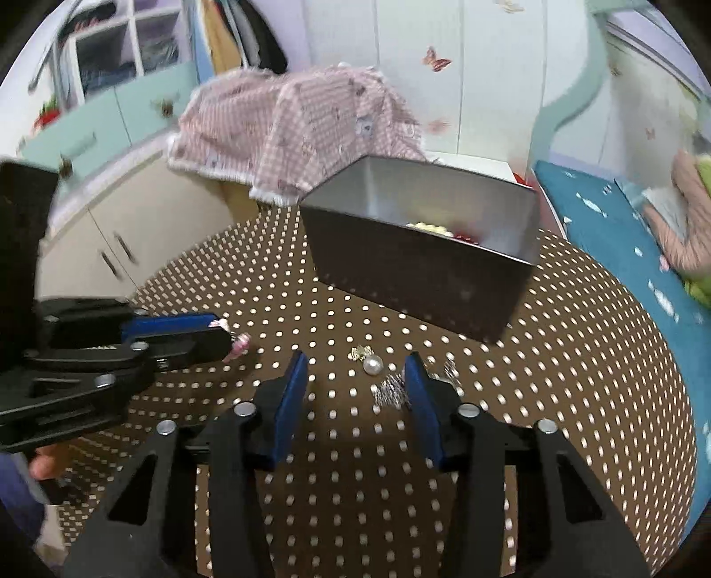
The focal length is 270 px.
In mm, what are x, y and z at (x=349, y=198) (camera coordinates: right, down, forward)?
(-5, -73, 213)

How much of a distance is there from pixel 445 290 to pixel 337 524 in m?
0.137

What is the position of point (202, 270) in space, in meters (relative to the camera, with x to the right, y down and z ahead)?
(-0.150, -0.019, 0.240)

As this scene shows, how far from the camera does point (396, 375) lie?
0.152m

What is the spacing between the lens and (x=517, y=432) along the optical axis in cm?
6.6

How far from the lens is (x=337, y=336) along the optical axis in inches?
6.88

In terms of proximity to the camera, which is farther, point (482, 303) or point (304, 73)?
point (304, 73)

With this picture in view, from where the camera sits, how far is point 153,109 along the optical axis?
594 mm

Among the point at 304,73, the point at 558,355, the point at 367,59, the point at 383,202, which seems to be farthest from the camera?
the point at 367,59

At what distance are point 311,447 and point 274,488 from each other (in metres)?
0.032

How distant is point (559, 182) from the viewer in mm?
876

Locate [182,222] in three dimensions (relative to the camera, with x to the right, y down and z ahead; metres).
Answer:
(-0.603, -0.233, 0.804)

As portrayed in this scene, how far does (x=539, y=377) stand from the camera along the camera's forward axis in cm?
13.4

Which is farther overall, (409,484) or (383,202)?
(383,202)

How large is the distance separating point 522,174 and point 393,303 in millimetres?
1422

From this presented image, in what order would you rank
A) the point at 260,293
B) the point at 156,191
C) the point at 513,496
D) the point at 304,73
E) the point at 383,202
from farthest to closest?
1. the point at 304,73
2. the point at 156,191
3. the point at 383,202
4. the point at 260,293
5. the point at 513,496

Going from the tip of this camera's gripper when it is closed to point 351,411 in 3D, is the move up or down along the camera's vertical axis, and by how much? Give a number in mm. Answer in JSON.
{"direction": "down", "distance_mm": 30}

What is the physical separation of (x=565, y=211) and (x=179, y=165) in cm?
134.7

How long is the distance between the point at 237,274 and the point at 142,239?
72.4cm

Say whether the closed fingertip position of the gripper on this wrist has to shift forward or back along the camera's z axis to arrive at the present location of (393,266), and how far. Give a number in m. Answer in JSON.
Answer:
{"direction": "forward", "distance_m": 0.026}

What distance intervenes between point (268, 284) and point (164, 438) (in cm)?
16.7

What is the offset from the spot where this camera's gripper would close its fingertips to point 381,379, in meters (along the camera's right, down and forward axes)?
(0.014, 0.015, 0.021)

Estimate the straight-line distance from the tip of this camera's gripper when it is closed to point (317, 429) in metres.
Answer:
0.044

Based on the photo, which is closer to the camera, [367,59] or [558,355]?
[558,355]

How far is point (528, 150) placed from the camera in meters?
1.044

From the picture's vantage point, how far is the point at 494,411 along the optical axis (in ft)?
0.417

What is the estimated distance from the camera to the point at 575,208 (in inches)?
29.46
